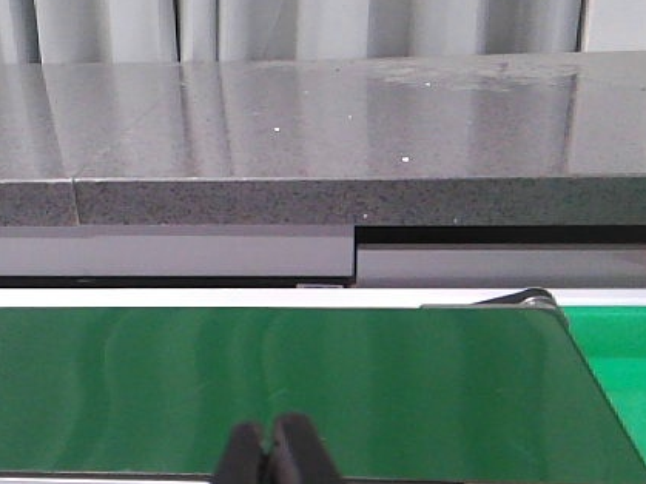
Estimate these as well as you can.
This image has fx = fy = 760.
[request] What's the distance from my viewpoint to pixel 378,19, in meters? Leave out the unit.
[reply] 1.172
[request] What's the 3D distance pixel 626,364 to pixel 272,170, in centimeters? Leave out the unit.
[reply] 28.8
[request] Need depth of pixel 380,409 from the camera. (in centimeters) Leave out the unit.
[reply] 34.2
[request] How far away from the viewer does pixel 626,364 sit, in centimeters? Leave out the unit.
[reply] 50.4
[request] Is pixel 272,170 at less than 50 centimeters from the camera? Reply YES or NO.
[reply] NO.
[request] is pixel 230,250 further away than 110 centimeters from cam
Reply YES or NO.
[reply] NO.
